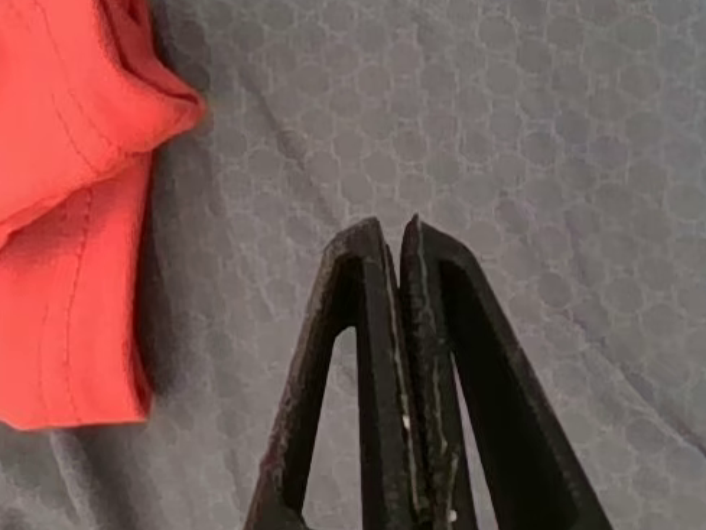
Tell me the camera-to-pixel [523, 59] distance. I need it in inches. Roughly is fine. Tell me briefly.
Close to 7in.
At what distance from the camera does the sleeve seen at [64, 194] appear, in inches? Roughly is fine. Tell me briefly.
Around 8in.
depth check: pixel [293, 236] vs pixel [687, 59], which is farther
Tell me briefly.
Pixel [293, 236] is the more distant one.
